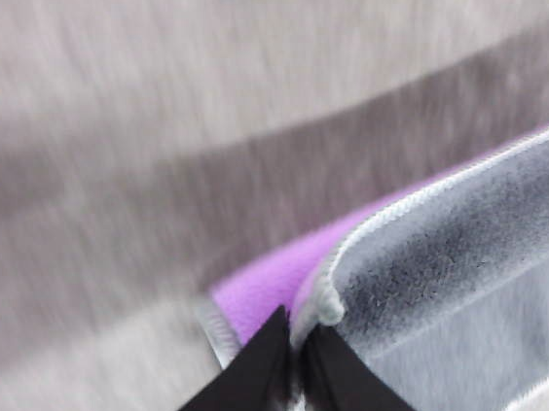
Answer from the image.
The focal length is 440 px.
Relative to the camera, pixel (142, 82) sits at a depth of 14.0 centimeters.
The picture puts pixel (28, 85) at a depth of 12.8 centimeters.
Seen from the camera, pixel (520, 162) lies at a depth of 19.4 centimeters.
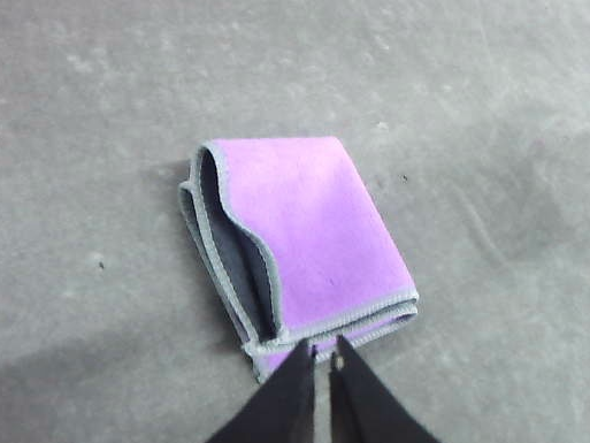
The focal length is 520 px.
Relative to the camera, pixel (460, 211) sits at a depth of 37.9 centimeters.
The picture puts pixel (140, 230) at a depth of 29.4 centimeters.
Seen from the camera, pixel (260, 77) lies at a depth of 38.4 centimeters.
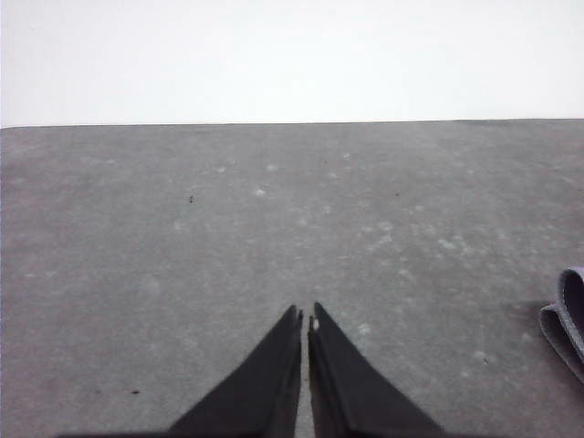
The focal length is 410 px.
Relative to the camera, pixel (279, 190) sits at a depth of 49.3 centimeters.
The picture puts pixel (138, 167) at a depth of 54.3 centimeters.
Seen from the camera, pixel (93, 328) lies at a depth of 29.3 centimeters.
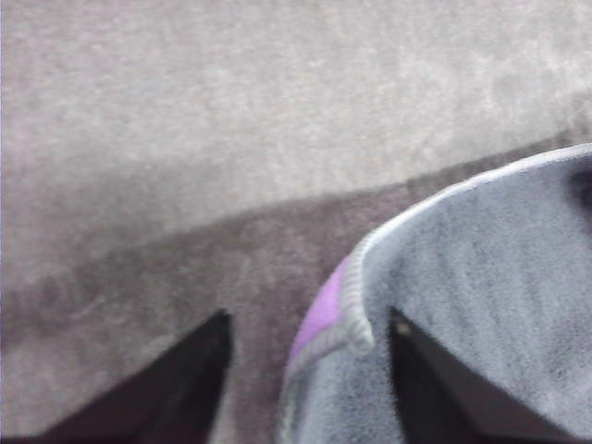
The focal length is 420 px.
Relative to the camera, pixel (116, 28) sits at a depth of 12.0 centimeters.
The picture puts pixel (568, 323) at a depth of 20.9 centimeters.
Seen from the camera, pixel (379, 367) lies at a depth of 15.5 centimeters.
